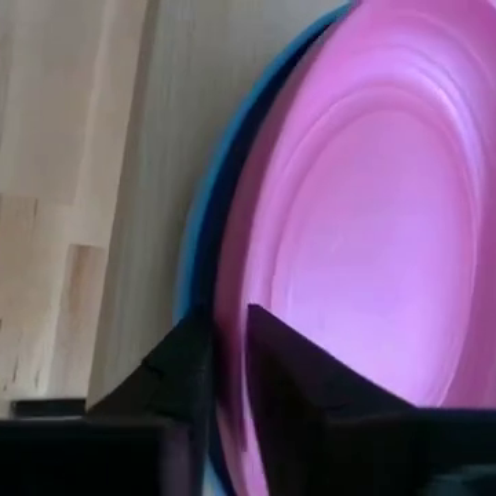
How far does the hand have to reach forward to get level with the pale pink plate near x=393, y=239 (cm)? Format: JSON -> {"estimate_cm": 5.6}
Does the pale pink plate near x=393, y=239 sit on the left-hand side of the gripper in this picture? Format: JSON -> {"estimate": false}
